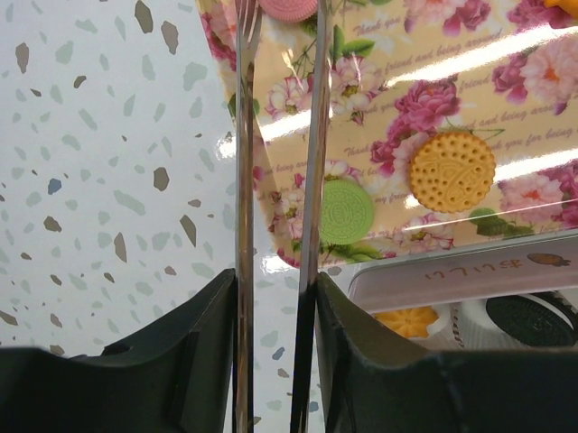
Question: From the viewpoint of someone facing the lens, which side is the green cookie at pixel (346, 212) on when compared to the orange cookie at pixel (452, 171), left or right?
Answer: right

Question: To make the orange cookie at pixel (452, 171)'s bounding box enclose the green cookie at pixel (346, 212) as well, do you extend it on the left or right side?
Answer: left

